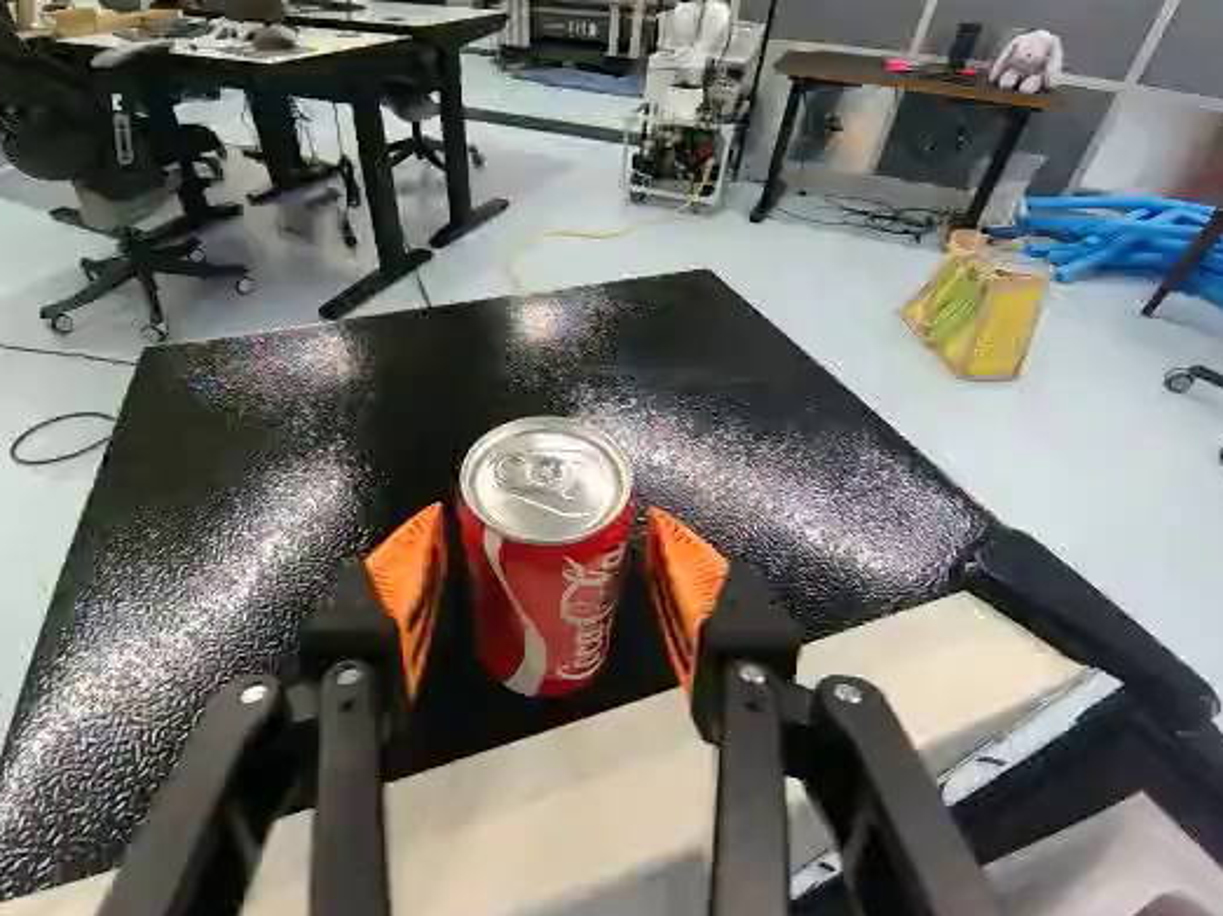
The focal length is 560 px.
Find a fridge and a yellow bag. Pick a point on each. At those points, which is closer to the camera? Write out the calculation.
Fridge: at (242, 551), depth ≈ 27.4 cm
Yellow bag: at (978, 312), depth ≈ 172.3 cm
Depths: 27.4 < 172.3
Closer to the camera: fridge
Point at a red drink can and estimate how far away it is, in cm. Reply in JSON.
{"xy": [547, 582], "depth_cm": 17.2}
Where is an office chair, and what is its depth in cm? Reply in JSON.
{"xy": [127, 202], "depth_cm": 164.2}
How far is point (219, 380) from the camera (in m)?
0.376
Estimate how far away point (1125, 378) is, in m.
1.816
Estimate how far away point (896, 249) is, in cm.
252.8
